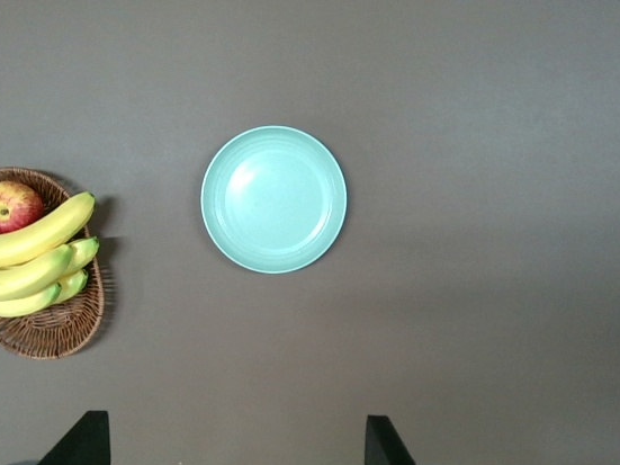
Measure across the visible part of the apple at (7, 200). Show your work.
Actual size ≈ 6.5 cm
Opposite edges: (1, 181), (17, 229)
Size in pixels = sqrt((17 - 1)^2 + (229 - 181)^2) = 51 px
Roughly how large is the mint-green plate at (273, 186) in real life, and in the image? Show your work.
Actual size ≈ 19.7 cm
Opposite edges: (273, 126), (273, 273)
Size in pixels = 273 - 126 = 147 px
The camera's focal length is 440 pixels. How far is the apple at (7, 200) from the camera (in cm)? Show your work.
Distance = focal length * actual size / size in pixels = 440 * 6.5 / 51 = 56.1 cm
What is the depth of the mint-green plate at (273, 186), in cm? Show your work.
Distance = focal length * actual size / size in pixels = 440 * 19.7 / 147 = 59.0 cm
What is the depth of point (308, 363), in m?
0.665
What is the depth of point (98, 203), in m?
0.626
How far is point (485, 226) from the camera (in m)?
0.614
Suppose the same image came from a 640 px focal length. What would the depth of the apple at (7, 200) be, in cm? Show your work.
Distance = focal length * actual size / size in pixels = 640 * 6.5 / 51 = 81.6 cm
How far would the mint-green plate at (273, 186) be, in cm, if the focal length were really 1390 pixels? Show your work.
Distance = focal length * actual size / size in pixels = 1390 * 19.7 / 147 = 186.3 cm
